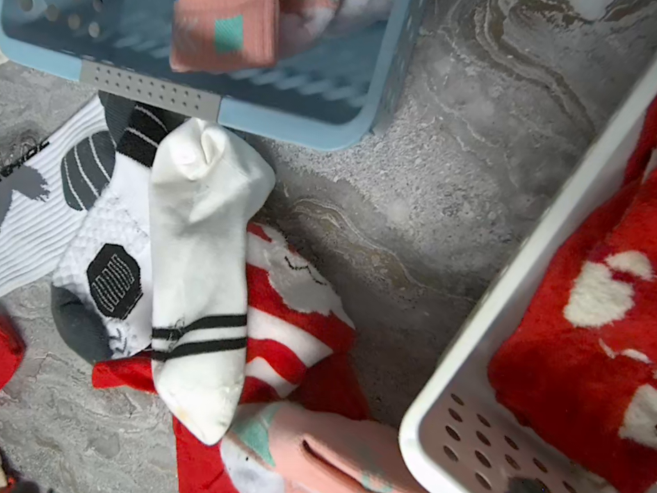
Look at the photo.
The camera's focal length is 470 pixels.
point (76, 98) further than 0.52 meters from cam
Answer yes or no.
No.
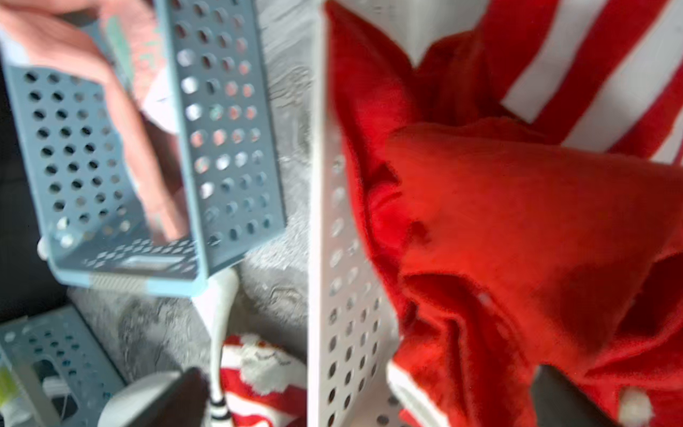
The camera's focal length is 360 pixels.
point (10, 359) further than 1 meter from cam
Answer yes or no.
No.
